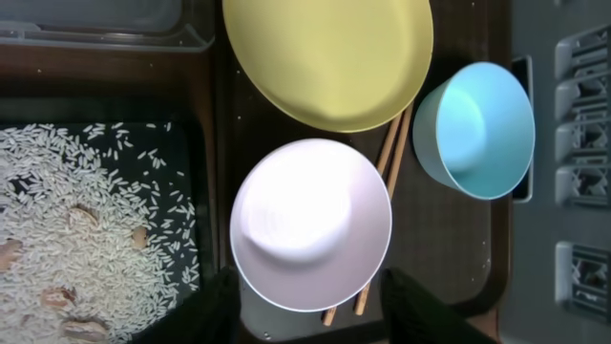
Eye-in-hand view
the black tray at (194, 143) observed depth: 22.5cm
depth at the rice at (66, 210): 19.8cm
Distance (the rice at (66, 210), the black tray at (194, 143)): 9.1cm
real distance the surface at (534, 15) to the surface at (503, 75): 8.7cm
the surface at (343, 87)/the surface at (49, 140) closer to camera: the surface at (49, 140)
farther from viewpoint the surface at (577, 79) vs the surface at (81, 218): the surface at (577, 79)
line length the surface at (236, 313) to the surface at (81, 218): 16.6cm
